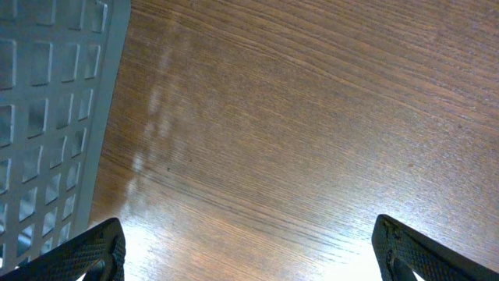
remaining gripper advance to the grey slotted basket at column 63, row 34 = 11.1 centimeters.
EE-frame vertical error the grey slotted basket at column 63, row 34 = 6.2 centimeters up.
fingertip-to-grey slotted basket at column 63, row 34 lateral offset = 12.4 centimeters to the left.
